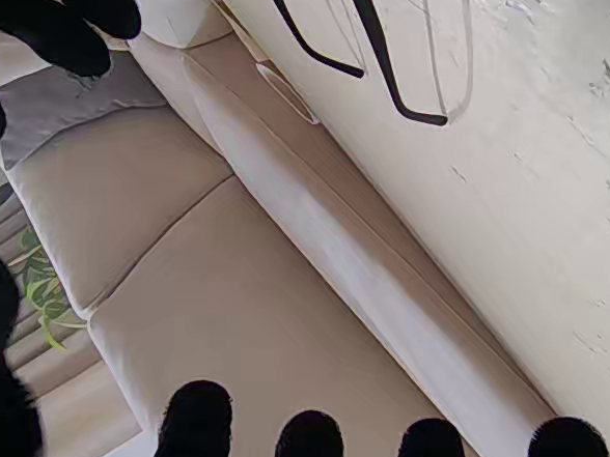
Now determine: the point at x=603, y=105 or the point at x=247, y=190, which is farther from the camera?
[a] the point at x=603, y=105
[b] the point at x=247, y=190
[b]
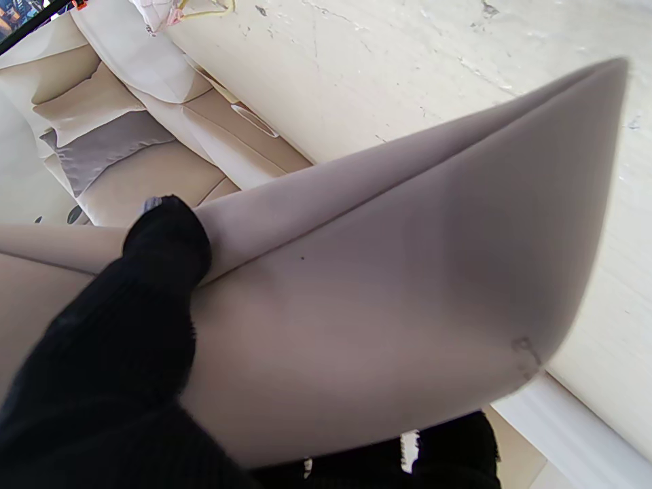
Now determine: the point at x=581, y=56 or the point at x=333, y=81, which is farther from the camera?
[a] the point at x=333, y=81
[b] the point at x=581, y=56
[a]
